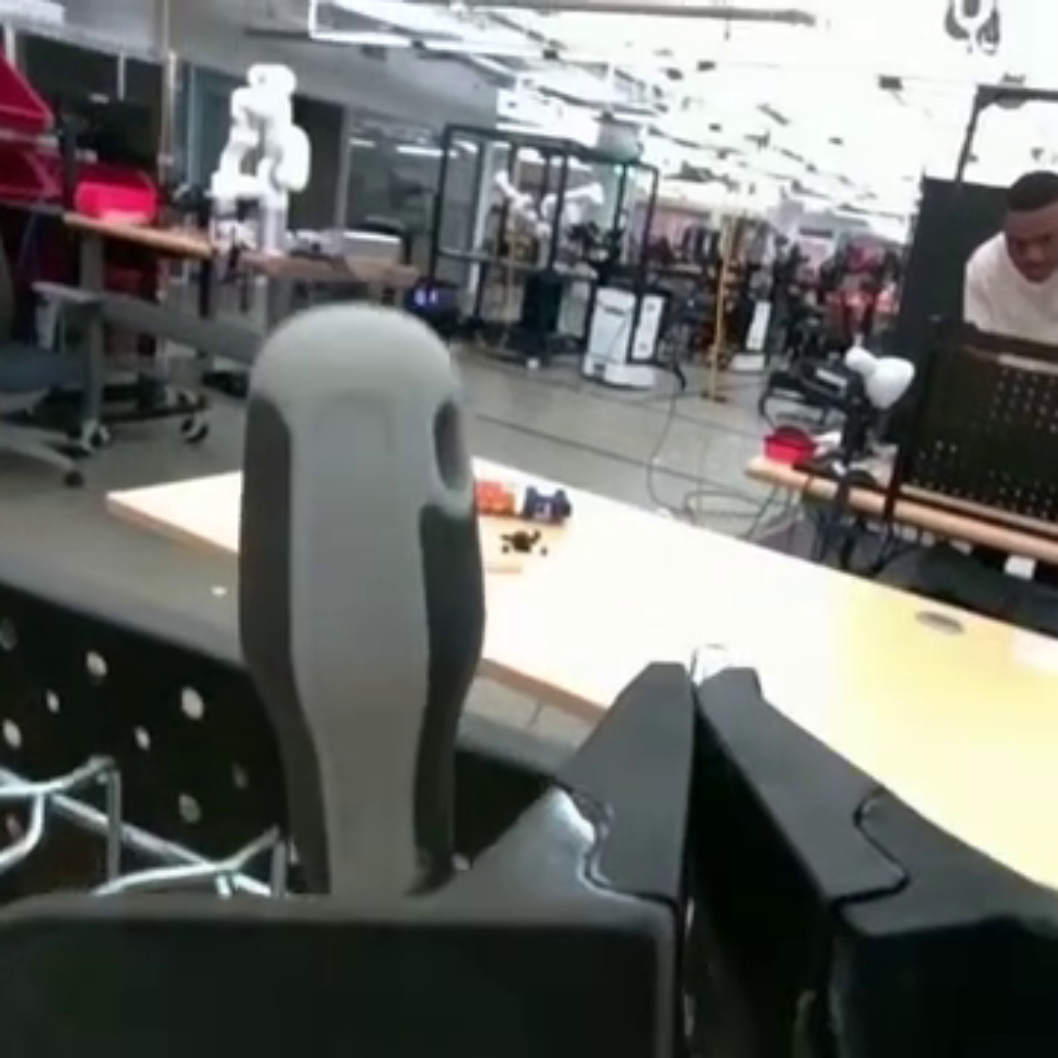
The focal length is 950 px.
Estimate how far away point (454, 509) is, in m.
0.112
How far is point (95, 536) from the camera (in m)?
3.013
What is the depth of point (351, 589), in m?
0.107
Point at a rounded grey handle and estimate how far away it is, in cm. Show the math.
Location: (360, 530)
Opposite edges: (242, 599), (483, 599)
Apparent span = 483 - 242 = 241 px
Real span ≈ 2.8 cm
Distance = focal length * real span / apparent span = 950 * 2.8 / 241 = 11.0 cm
